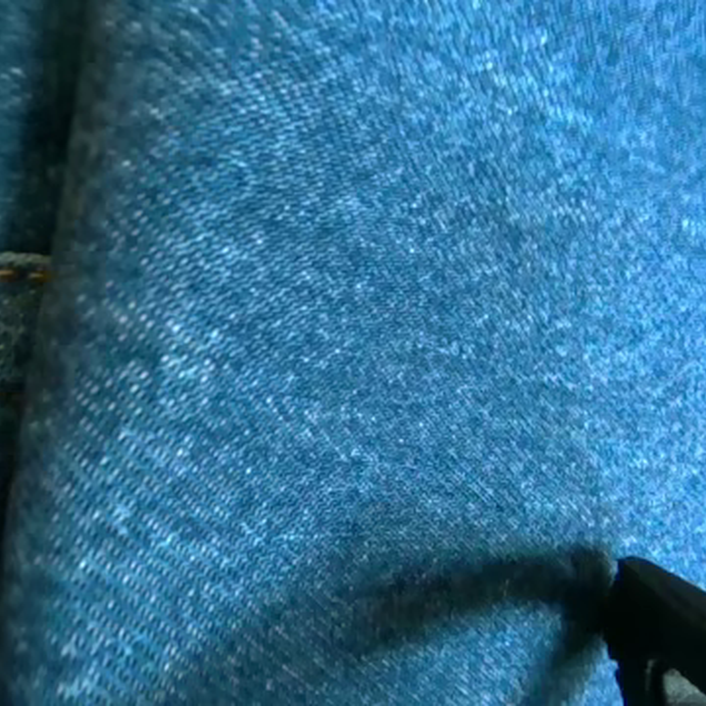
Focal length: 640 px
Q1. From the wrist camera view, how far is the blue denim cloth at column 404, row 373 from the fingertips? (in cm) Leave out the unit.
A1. 3.6

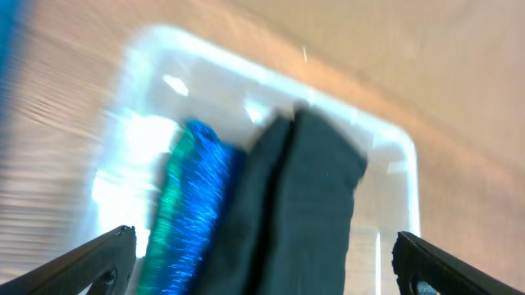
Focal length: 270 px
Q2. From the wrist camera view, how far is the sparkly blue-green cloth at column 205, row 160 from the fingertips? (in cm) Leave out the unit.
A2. 18.6

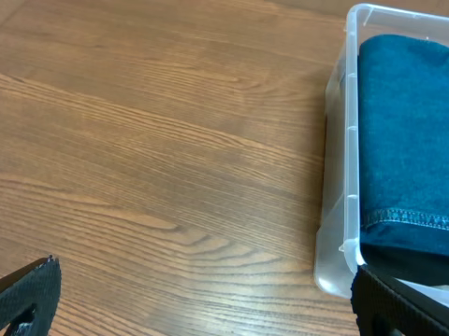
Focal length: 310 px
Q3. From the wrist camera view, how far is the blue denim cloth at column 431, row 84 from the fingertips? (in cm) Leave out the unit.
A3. 40.2

